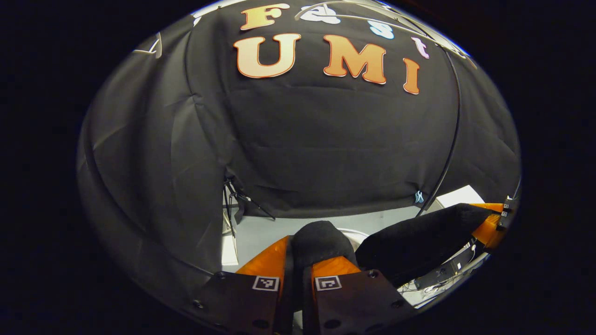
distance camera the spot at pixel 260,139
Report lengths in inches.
About 29.6 in
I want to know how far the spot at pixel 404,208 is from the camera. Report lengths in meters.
About 0.960 m
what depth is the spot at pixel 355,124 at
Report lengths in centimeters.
About 67.6 cm
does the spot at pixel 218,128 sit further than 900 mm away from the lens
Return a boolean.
False
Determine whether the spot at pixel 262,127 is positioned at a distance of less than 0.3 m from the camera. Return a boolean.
False
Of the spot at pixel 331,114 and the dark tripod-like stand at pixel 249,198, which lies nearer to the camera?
The spot at pixel 331,114
